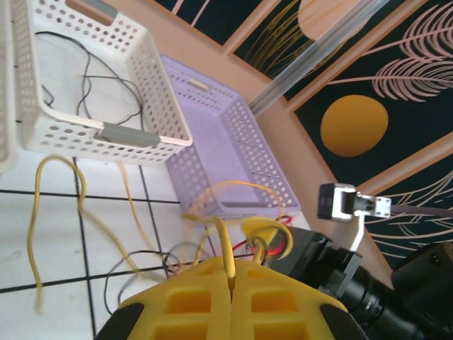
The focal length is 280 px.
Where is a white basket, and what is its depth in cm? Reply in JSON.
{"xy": [47, 59], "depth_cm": 42.4}
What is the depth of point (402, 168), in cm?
69.0
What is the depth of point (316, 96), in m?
0.860
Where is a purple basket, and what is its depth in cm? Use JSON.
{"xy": [230, 149], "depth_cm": 68.0}
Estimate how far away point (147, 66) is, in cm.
52.0
